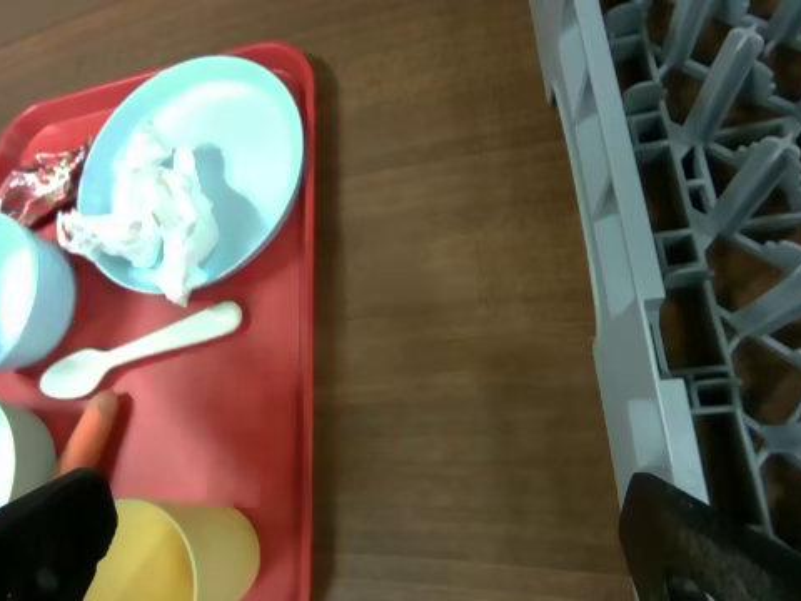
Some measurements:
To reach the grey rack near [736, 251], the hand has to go right.
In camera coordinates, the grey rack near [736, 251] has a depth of 10.9 inches.
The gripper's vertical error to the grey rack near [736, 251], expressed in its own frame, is 0.8 inches down.
